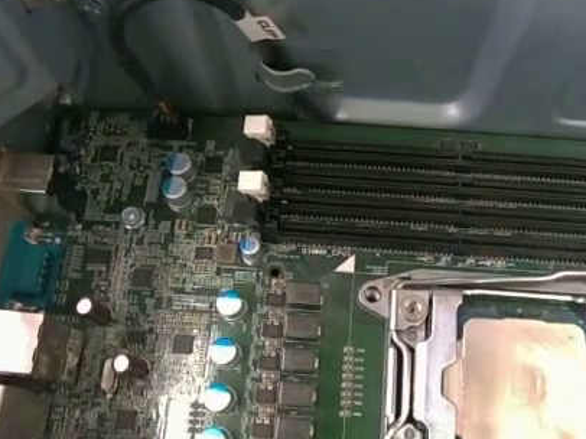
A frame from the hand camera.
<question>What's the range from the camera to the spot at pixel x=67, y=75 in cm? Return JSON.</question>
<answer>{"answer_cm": 16.7}</answer>
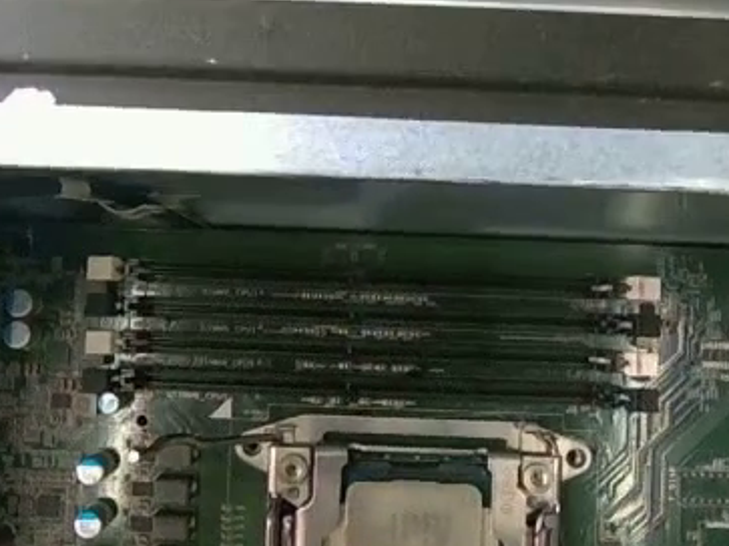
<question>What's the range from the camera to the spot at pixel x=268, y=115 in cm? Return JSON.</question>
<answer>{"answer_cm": 8.4}</answer>
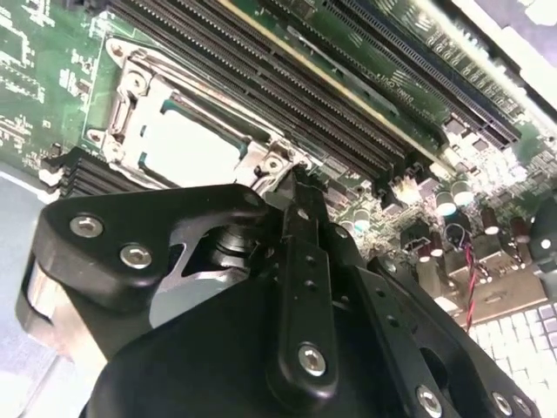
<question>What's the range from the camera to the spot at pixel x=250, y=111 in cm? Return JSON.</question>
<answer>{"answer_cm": 15.0}</answer>
